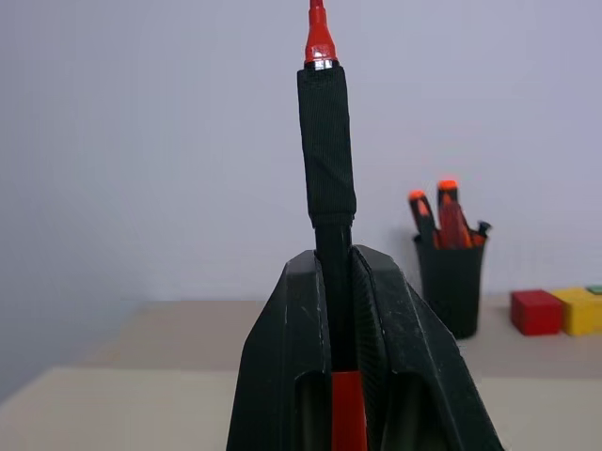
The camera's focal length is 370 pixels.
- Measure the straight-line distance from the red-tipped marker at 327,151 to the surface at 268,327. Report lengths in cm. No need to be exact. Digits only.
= 5
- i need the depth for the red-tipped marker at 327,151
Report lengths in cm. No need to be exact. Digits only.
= 9
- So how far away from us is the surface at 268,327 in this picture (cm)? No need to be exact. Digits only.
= 7
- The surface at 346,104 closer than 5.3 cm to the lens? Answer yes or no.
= no
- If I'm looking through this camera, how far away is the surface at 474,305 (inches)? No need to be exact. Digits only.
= 17
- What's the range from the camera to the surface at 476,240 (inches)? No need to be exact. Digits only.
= 17
